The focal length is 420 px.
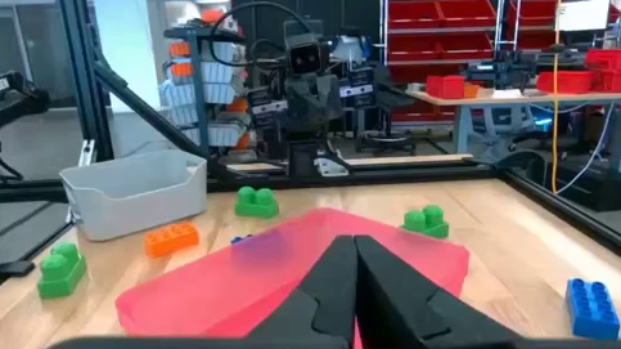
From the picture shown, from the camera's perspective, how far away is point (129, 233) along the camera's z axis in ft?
1.93

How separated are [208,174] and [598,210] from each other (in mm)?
2891

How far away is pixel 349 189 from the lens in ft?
2.42

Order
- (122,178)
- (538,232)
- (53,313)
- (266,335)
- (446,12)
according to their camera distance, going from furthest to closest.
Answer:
(446,12)
(122,178)
(538,232)
(53,313)
(266,335)

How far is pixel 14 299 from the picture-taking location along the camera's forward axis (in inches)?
17.36

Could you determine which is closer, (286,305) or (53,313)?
(286,305)

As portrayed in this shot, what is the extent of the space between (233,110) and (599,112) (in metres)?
2.90

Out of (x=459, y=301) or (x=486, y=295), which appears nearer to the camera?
(x=459, y=301)

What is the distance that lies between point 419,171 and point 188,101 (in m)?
2.35

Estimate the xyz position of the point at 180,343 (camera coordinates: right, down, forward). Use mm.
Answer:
(-11, 14, 35)

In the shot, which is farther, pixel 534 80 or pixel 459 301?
pixel 534 80

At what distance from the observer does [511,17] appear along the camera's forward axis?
421.8cm

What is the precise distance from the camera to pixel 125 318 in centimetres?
30.5

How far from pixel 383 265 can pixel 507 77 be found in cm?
287.4

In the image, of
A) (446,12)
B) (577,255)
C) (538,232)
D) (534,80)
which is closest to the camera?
(577,255)

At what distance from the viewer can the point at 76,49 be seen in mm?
669

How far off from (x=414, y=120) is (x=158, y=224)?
12.659 ft

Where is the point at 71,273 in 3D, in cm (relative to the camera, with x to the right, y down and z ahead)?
(-26.2, 10.8, 45.2)

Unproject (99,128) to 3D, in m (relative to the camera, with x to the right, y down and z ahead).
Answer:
(-0.358, -0.078, 0.706)

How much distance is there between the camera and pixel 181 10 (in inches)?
185.69

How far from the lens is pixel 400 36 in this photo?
4.23 meters

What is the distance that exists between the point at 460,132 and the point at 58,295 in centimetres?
277.7

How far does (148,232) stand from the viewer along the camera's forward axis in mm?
595
